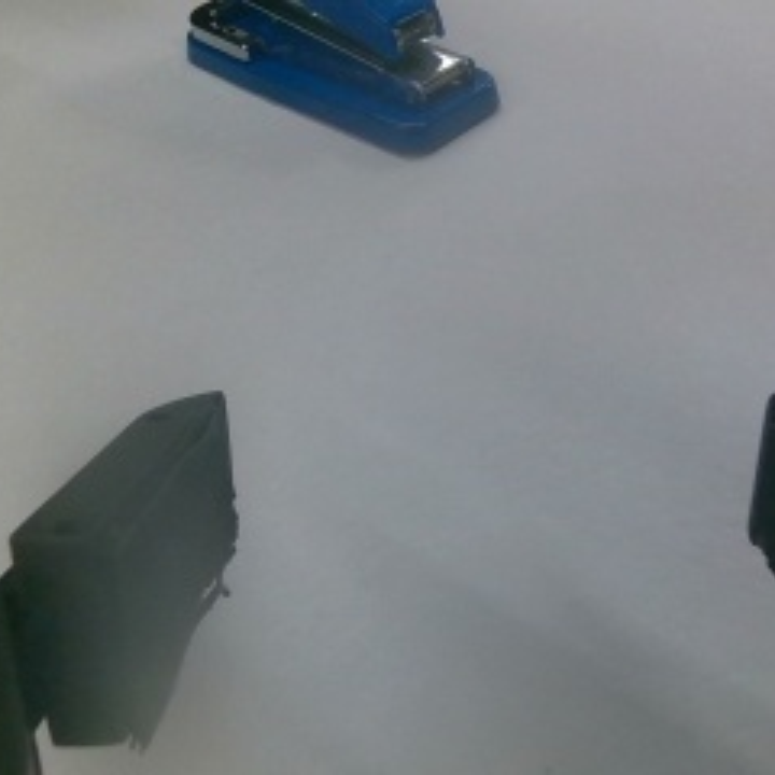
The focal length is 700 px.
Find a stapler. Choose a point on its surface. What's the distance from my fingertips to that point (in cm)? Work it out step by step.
Where the fingertips would meet: at (483, 427), depth ≈ 11.2 cm
Stapler: at (347, 59), depth ≈ 24.4 cm
Ahead = object depth − fingertip depth = 24.4 − 11.2 = 13.2 cm
Right of the fingertips ≈ -3.7 cm
Down from the fingertips ≈ -12.1 cm
Straight-line distance = √(ahead² + right² + down²) = √(13.2² + (-3.7)² + (-12.1)²) = 18.3 cm
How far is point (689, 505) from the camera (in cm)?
14.8
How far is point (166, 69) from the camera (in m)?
0.28
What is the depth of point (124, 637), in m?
0.07
